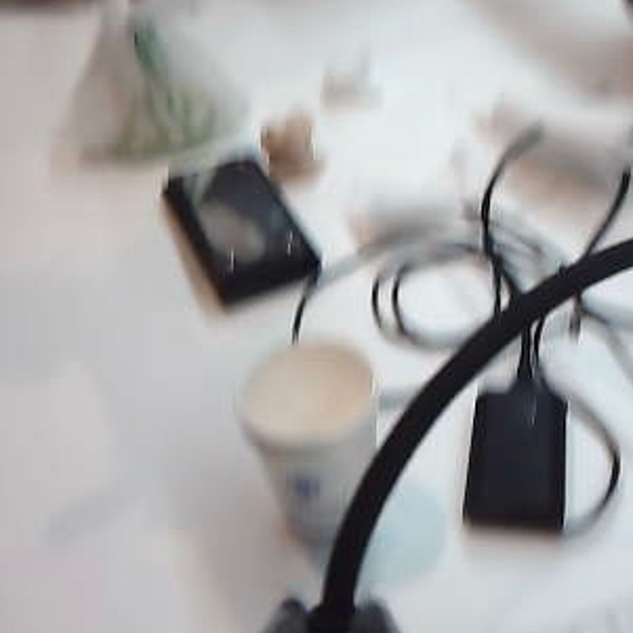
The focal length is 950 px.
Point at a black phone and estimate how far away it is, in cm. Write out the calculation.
Location: (232, 213)
Opposite edges: (197, 251), (285, 202)
Apparent span = sqrt((285 - 197)^2 + (251 - 202)^2) = 101 px
Physical span ≈ 7.8 cm
Distance = focal length * physical span / apparent span = 950 * 7.8 / 101 = 73.4 cm
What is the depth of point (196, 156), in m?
0.858
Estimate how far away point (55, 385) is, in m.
0.650
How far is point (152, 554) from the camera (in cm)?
53.2
